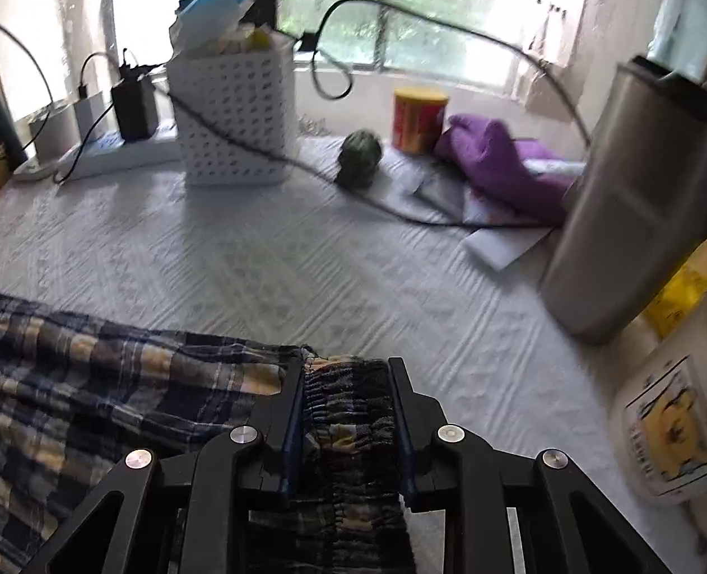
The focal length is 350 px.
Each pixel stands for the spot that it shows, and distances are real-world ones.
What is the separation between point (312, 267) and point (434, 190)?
13.0 cm

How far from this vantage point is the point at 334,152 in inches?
12.75

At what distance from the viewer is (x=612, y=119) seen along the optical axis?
0.380 ft

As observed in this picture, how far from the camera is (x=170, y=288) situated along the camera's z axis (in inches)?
7.76

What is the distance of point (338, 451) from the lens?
9.8cm

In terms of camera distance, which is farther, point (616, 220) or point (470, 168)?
point (470, 168)

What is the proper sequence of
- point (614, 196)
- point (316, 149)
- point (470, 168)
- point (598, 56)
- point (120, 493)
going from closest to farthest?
point (120, 493) < point (614, 196) < point (470, 168) < point (316, 149) < point (598, 56)

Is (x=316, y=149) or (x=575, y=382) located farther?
(x=316, y=149)

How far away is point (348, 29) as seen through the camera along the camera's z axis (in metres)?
1.402

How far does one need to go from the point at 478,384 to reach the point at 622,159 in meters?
0.134

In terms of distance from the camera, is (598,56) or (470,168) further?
(598,56)

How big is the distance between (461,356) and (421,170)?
0.628 ft

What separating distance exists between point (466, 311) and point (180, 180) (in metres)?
0.269

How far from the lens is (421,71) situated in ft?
5.202

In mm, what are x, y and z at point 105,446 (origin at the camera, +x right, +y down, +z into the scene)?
(-99, 65, 101)

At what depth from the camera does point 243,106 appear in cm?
22.6

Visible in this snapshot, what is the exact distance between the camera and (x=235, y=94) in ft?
0.714

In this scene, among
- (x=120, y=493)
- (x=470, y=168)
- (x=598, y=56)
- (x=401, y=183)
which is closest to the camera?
(x=120, y=493)

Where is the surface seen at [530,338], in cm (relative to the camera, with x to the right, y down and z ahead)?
(10.5, 3.1, 18.5)

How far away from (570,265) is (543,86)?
197.2 centimetres

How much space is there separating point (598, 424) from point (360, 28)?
74.01 inches

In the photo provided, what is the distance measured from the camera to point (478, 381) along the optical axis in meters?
0.167

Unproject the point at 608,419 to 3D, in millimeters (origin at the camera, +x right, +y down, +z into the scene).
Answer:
(147, 76, 147)
